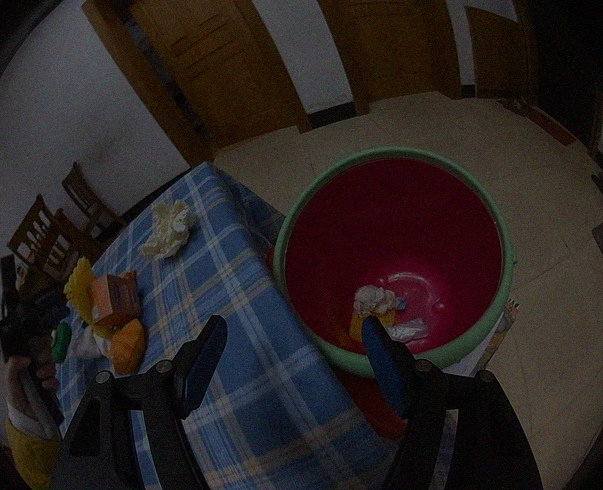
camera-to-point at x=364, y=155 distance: 25.2 centimeters
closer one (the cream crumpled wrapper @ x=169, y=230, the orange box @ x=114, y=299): the orange box
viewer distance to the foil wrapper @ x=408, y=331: 33.6 centimeters
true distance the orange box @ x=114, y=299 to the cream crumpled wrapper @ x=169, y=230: 9.9 centimeters
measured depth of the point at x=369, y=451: 8.7 centimeters
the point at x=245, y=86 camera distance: 140.8 centimeters
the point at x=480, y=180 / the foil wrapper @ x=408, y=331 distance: 92.8 centimeters
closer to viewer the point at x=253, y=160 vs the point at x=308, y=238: the point at x=308, y=238
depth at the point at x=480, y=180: 77.9 centimeters
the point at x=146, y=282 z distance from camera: 24.5 centimeters
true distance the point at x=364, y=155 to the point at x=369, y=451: 28.4 centimeters
